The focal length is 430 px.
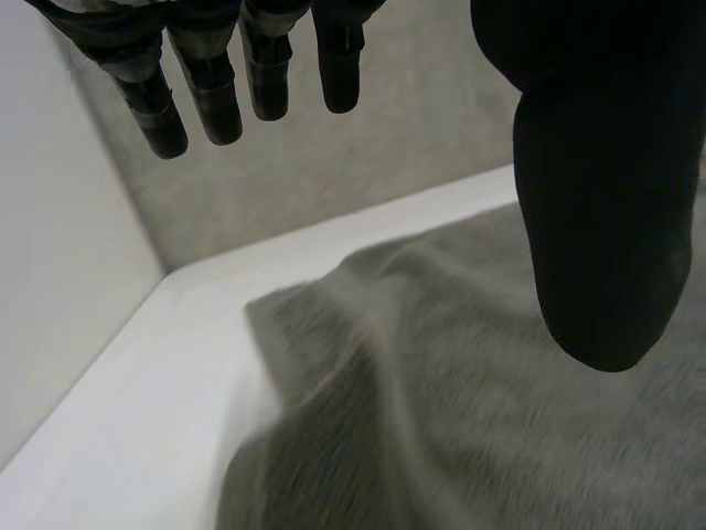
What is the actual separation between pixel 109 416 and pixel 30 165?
30.0 centimetres

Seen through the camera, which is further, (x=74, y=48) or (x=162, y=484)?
(x=74, y=48)

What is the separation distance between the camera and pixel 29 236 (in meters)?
0.426

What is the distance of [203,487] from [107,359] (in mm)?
273

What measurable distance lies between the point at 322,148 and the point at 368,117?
88 millimetres

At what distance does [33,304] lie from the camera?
15.94 inches

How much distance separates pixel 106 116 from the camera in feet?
2.079

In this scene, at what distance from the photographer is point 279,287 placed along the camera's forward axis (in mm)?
491

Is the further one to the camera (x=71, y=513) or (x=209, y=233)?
(x=209, y=233)

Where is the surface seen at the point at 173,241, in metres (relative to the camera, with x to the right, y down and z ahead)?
(-0.295, -0.045, 0.707)

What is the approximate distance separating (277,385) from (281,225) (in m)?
0.444

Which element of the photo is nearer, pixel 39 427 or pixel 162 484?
pixel 162 484

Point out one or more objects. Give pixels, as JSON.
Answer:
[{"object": "cloth", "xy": [463, 420]}]

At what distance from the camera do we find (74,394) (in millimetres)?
398

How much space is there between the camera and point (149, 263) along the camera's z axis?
2.192 ft

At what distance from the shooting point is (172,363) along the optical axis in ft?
1.286

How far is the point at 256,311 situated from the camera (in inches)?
17.45

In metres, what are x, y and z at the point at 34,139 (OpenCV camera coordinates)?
(-0.356, -0.144, 0.478)
